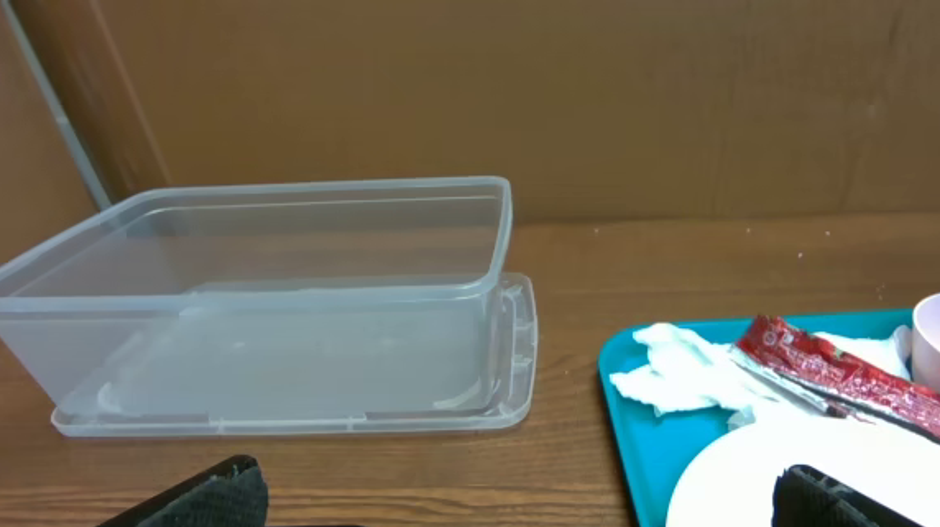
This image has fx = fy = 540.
Prompt: Ignoring the half of the frame that the part of the plate seen at [912, 475] is in, which half remains to look at, right or left?
Response: Left.

Prompt: Compared with the spot now at the image centre, does the teal tray seen at [661, 442] slip out of the picture later or earlier when the camera turns left?
Response: Earlier.

